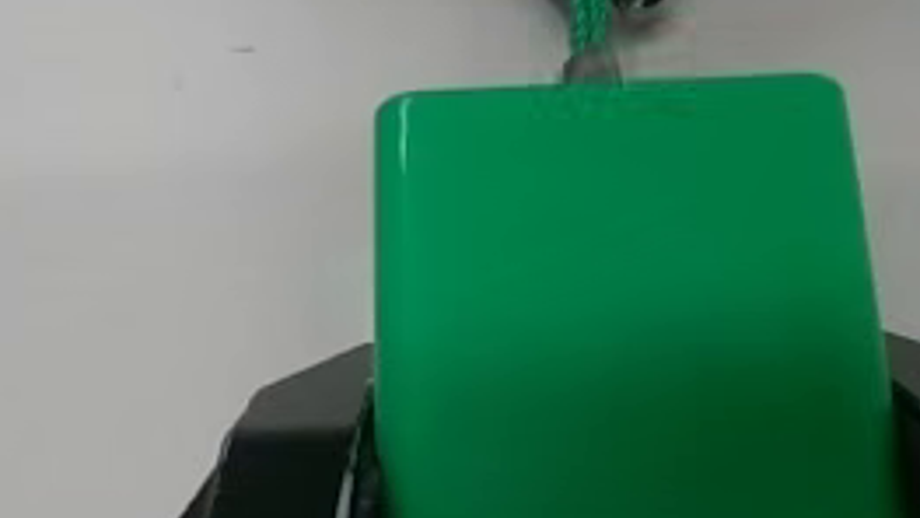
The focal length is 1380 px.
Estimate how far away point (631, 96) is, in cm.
8.0
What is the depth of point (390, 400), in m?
0.08
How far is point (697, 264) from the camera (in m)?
0.08
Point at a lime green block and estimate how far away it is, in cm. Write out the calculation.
Position in the image: (631, 341)
Endpoints: (379, 348), (879, 324)
Size in the image = √((879 − 379)² + (348 − 324)²) = 501 px
Actual size ≈ 2.8 cm
Distance from the camera = focal length × actual size / size in the image = 1380 × 2.8 / 501 = 7.7 cm
